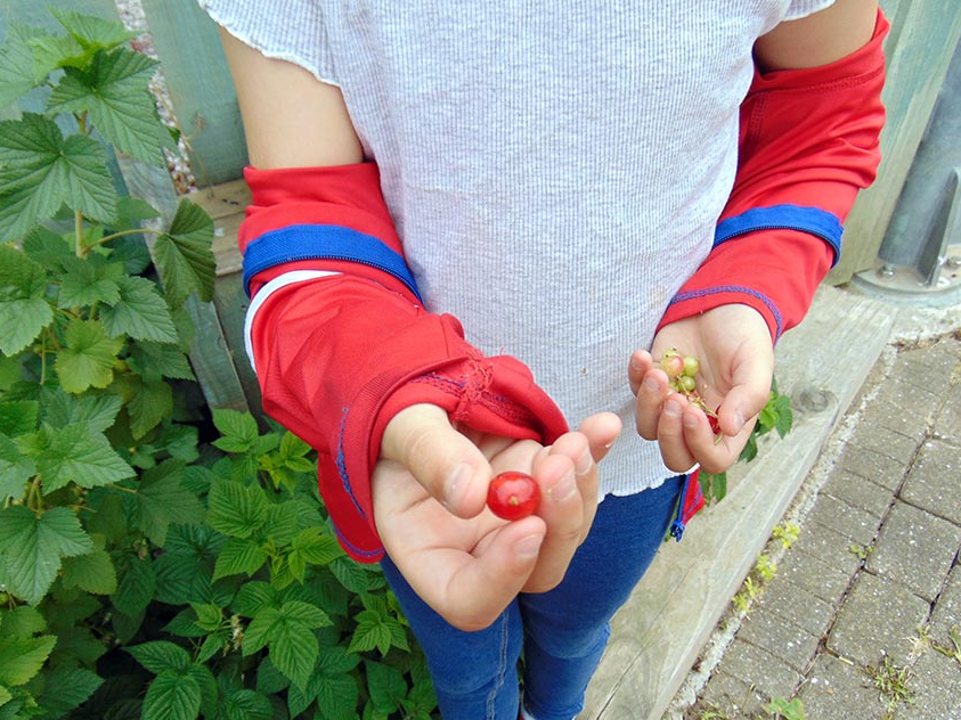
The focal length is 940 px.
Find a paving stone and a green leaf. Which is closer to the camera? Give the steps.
Paving stone: at (877, 621), depth: about 116.7 cm
Green leaf: at (45, 173), depth: about 68.3 cm
Depths: 68.3 < 116.7
Closer: green leaf
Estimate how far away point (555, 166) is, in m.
0.591
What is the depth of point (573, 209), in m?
0.604
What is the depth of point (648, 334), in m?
0.676
